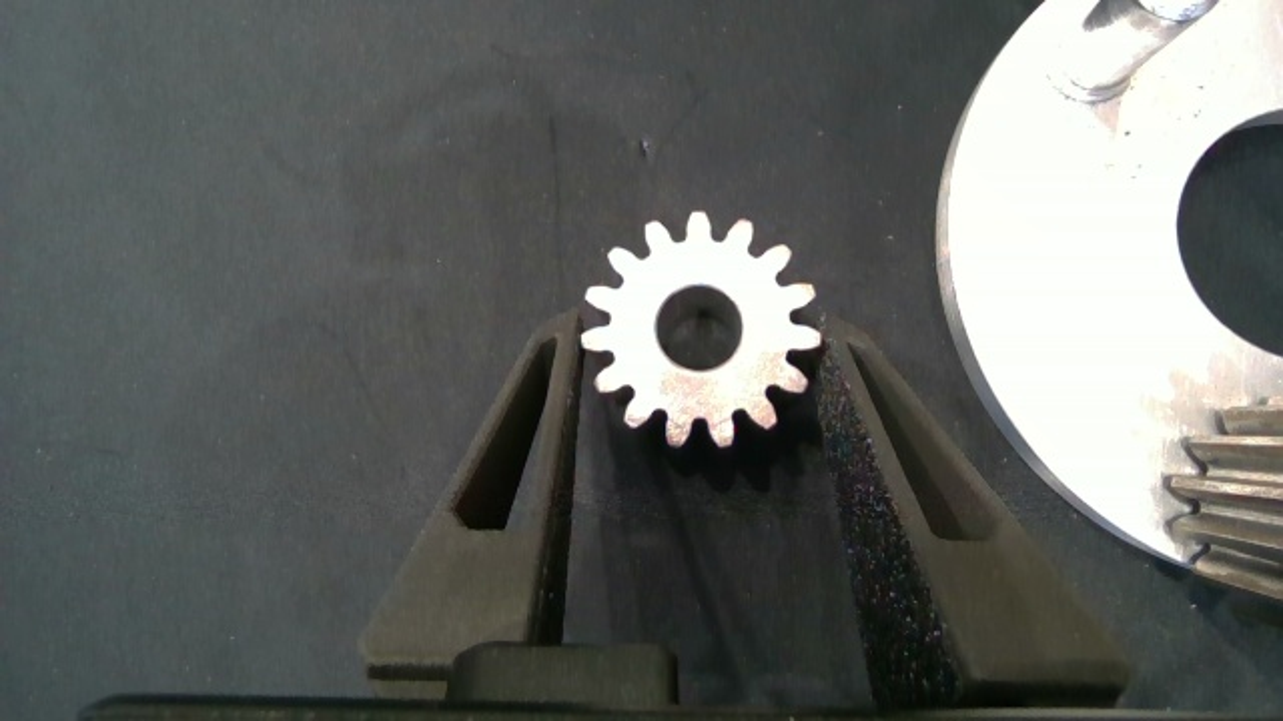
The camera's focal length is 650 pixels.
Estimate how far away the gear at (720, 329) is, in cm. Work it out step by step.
Actual size: about 4.0 cm
Edges: (590, 329), (812, 329)
Size in pixels = 812 - 590 = 222 px
Distance = focal length * actual size / size in pixels = 650 * 4.0 / 222 = 11.7 cm
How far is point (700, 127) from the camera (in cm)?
14.3
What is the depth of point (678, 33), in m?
0.145
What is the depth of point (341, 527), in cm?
14.0
